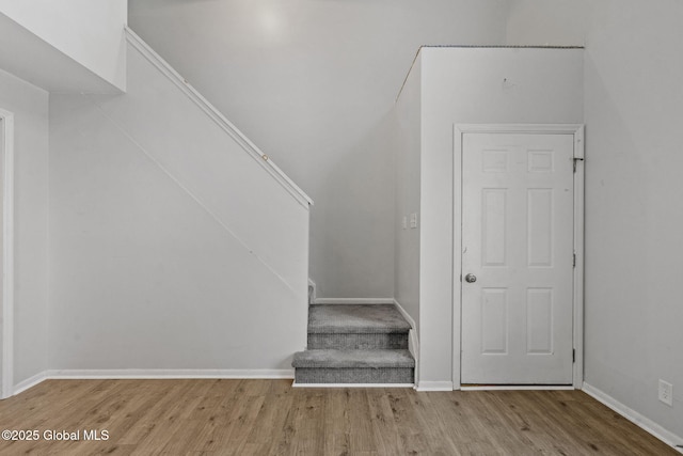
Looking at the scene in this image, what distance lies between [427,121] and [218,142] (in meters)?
1.76

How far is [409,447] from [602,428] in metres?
1.27

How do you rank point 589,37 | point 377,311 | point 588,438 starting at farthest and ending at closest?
point 377,311 > point 589,37 > point 588,438

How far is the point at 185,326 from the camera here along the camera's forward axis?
3652 millimetres

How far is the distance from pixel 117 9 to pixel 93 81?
65cm

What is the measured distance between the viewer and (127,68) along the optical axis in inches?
142

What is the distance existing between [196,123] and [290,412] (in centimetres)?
244

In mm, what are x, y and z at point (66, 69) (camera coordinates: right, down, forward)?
(-1968, -1131, 3068)

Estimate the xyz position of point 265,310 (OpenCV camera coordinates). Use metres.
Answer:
(-0.65, 0.70, 3.67)

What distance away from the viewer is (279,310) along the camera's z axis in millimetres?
3668

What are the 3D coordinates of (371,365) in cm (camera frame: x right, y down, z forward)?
(24, 110, 342)

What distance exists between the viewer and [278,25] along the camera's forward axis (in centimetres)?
491

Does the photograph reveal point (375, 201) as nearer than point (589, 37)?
No

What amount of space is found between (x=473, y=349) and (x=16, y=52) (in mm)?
3810

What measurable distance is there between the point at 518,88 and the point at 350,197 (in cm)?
215

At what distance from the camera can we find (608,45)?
308 centimetres

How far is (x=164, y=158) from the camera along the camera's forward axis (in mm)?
3645

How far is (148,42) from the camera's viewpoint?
16.2 feet

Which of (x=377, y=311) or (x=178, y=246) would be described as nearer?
(x=178, y=246)

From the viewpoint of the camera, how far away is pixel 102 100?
361 centimetres

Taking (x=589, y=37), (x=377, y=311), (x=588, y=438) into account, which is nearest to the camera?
(x=588, y=438)

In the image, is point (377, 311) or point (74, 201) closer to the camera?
point (74, 201)

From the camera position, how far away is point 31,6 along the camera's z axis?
95.8 inches
